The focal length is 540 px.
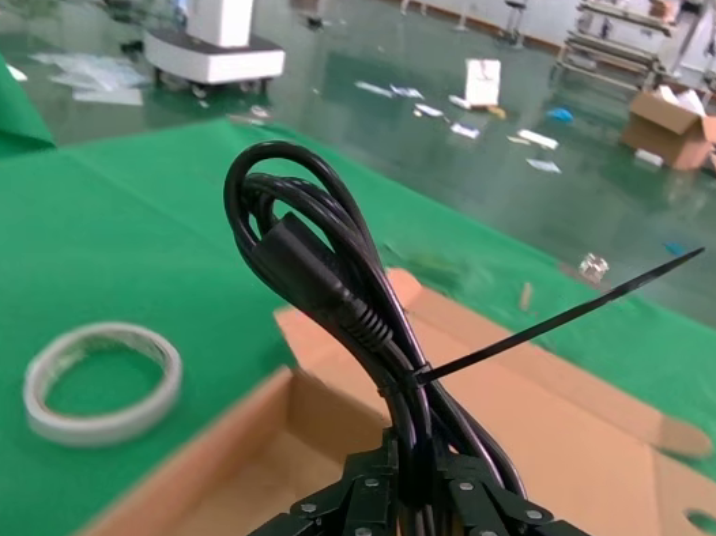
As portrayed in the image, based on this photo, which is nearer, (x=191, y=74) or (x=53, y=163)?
(x=53, y=163)

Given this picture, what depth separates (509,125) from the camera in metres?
3.746

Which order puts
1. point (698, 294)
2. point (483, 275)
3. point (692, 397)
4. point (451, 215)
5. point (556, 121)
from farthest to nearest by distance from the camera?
1. point (556, 121)
2. point (698, 294)
3. point (451, 215)
4. point (483, 275)
5. point (692, 397)

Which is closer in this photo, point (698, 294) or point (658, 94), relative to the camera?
point (698, 294)

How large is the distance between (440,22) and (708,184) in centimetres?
355.7

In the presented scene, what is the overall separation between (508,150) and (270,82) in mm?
1580

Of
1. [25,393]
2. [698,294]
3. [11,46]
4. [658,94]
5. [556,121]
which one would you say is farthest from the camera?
[556,121]

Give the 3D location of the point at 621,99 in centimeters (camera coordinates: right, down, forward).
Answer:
(266.7, -170.2, 518.3)

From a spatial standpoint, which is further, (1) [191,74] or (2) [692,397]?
(1) [191,74]

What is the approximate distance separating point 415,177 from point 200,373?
238.1cm

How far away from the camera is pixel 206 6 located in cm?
271.5

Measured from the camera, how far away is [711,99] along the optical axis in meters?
5.144

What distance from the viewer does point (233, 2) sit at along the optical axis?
8.935 ft

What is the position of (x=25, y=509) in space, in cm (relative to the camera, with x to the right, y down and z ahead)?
(-17.2, 12.5, 28.8)

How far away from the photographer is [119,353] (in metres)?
0.387

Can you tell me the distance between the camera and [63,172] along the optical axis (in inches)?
22.53

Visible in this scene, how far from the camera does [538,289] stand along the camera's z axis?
575 mm

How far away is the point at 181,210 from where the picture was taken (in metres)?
0.558

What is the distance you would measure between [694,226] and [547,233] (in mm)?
1170

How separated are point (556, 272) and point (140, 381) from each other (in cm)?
45.4

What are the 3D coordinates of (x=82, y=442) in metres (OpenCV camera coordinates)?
(-0.161, 0.102, 0.322)

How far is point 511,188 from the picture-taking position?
281.0 cm

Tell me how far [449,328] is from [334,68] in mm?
3835
